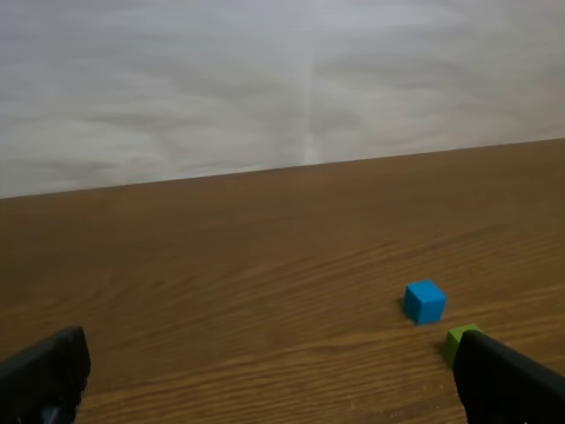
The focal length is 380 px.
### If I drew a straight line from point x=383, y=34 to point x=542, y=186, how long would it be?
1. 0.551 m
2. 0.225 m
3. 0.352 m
3

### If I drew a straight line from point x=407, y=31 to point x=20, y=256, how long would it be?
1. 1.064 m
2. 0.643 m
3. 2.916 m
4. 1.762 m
2

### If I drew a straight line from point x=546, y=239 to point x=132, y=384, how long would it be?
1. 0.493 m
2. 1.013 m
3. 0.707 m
1

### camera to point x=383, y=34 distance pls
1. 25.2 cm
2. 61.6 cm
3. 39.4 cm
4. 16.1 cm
2

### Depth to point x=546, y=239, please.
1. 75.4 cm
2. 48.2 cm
2

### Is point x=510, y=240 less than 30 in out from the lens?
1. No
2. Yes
2

